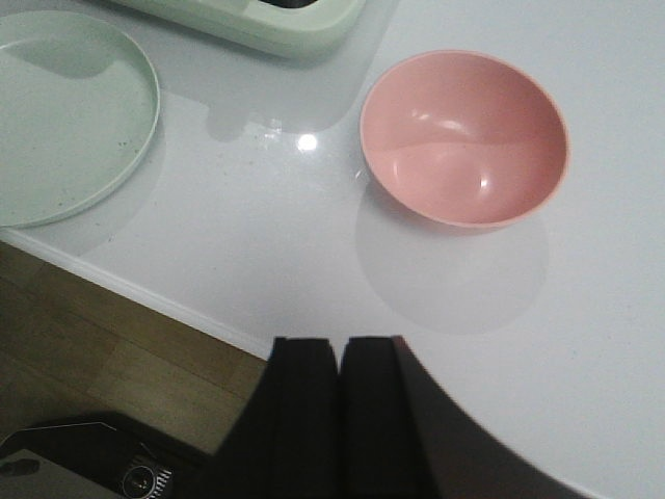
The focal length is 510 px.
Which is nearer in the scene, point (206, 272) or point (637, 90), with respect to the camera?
point (206, 272)

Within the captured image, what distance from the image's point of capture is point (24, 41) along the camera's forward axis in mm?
407

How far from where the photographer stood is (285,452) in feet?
0.250

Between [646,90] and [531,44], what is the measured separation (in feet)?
0.329

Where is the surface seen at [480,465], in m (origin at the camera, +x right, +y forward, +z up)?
(0.021, 0.070, -0.031)

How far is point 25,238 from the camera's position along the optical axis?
34.1 cm

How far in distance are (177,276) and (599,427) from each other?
283 mm

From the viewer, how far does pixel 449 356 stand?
1.082 ft

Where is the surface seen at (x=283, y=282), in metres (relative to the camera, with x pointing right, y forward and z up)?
(-0.031, 0.345, -0.030)

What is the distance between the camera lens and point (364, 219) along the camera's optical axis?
0.366 m

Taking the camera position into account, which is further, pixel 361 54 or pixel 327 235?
pixel 361 54

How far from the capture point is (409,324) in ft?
1.106

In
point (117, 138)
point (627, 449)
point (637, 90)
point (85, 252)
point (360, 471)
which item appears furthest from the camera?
point (637, 90)

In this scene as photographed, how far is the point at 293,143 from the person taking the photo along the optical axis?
38.9 centimetres

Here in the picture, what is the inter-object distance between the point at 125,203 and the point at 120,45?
131mm

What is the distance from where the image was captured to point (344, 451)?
81 millimetres

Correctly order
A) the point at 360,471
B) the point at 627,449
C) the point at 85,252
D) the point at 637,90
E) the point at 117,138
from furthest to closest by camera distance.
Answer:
1. the point at 637,90
2. the point at 117,138
3. the point at 85,252
4. the point at 627,449
5. the point at 360,471

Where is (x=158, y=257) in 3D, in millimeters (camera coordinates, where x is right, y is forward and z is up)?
(-116, 347, -13)

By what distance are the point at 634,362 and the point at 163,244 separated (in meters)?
0.319

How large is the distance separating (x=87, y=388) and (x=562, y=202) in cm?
100.6

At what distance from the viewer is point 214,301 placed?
337 millimetres

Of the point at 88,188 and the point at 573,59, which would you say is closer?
the point at 88,188

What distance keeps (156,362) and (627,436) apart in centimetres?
94.9
